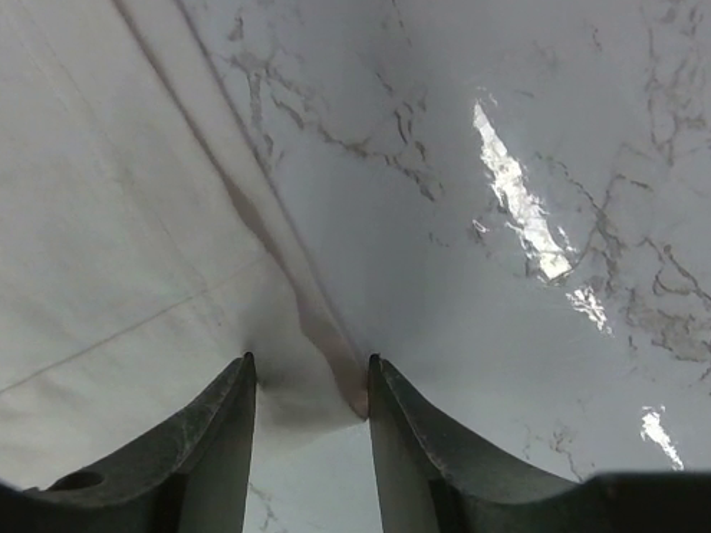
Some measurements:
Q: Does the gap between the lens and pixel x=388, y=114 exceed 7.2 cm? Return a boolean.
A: true
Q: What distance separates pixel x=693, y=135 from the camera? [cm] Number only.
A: 12.7
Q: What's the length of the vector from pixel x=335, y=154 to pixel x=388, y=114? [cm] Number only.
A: 1.5
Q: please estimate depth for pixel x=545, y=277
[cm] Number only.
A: 14.0
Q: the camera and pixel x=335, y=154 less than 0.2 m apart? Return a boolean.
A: true
